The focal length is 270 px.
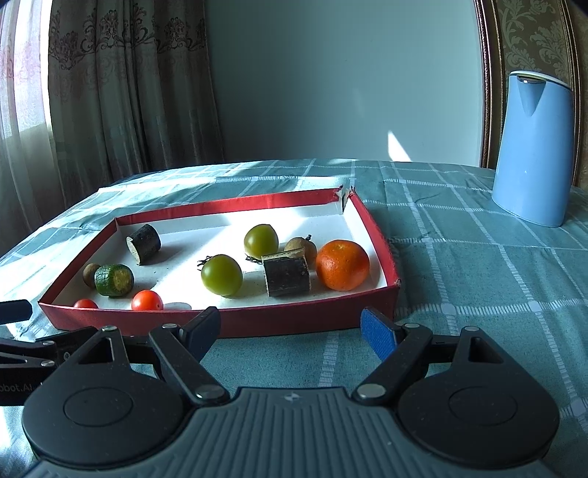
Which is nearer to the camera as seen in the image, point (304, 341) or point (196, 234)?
point (304, 341)

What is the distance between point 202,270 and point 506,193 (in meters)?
0.444

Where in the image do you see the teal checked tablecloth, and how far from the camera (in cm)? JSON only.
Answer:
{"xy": [478, 279], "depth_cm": 21.1}

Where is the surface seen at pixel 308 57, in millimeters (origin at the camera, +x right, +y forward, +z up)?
(67, 960, 794)

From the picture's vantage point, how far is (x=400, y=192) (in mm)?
409

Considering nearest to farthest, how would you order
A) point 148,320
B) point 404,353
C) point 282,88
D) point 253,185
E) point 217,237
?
1. point 404,353
2. point 148,320
3. point 217,237
4. point 253,185
5. point 282,88

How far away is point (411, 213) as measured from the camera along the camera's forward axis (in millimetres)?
337

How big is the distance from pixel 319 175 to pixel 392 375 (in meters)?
0.475

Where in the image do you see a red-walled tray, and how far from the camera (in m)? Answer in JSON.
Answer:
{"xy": [228, 320], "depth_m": 0.171}

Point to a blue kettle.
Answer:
(533, 147)

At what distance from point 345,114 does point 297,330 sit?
1.054m

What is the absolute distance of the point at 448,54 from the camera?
27.20 inches

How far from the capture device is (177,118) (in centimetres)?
112.9

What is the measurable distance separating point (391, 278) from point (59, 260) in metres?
0.446

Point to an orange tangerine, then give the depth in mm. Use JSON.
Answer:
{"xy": [343, 264], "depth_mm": 207}

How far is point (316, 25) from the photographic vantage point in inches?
34.28

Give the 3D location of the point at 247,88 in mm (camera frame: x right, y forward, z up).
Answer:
(-214, 1147, 754)

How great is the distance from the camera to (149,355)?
8.1 centimetres

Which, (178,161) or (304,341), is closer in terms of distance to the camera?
(304,341)

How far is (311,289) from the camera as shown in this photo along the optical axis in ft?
0.743

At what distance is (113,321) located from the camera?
0.174 metres
